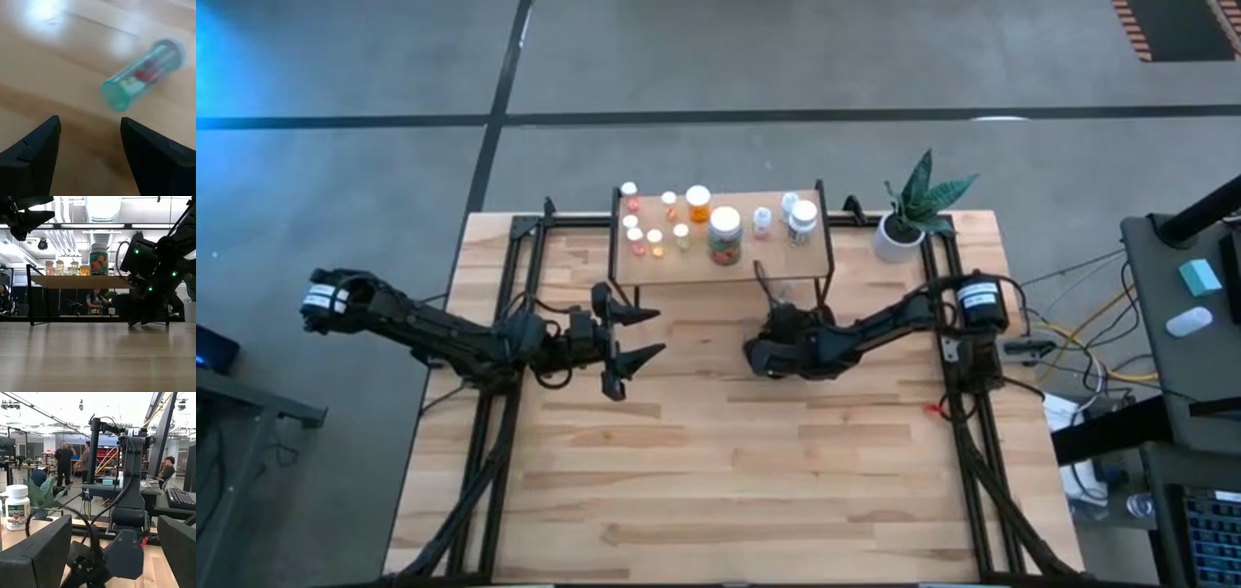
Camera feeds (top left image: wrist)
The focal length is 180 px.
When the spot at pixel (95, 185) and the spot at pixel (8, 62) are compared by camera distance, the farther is the spot at pixel (8, 62).
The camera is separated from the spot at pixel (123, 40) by 14.0 centimetres.
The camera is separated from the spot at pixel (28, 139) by 7.1 centimetres.
